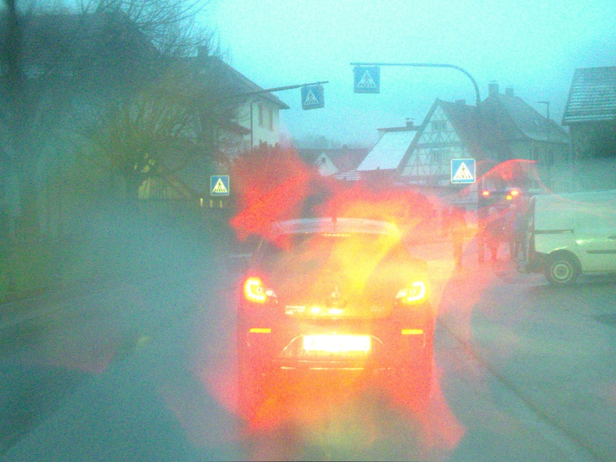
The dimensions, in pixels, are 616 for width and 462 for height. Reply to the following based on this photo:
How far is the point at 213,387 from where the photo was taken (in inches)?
393

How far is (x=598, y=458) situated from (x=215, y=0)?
20099 mm

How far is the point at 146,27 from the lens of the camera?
26842mm

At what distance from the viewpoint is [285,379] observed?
10.0 m

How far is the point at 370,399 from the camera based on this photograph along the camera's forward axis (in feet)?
32.8

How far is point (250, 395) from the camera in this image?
1003 centimetres

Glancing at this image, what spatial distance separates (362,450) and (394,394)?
84 cm

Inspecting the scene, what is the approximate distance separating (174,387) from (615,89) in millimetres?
58123

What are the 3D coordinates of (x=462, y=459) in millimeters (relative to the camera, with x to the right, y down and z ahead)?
(979, 1435, 8368)

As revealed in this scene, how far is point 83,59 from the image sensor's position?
84.6 feet

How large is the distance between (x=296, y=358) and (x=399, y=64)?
104 feet

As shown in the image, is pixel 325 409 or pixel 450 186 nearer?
pixel 325 409

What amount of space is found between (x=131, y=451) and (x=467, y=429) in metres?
2.61

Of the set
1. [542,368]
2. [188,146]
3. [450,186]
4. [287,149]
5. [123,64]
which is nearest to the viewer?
[542,368]

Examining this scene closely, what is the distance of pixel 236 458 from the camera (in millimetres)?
8417

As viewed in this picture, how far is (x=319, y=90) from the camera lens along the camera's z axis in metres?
48.4

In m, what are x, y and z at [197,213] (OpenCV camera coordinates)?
(-4.23, -0.66, 50.52)

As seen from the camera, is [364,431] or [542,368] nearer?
[364,431]

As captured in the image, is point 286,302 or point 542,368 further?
point 542,368

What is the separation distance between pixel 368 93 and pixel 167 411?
3183 centimetres

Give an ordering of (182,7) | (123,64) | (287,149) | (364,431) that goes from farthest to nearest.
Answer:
(287,149) → (123,64) → (182,7) → (364,431)

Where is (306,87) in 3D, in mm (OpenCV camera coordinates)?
(-70, -5264, 48850)

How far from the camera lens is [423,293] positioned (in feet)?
33.5
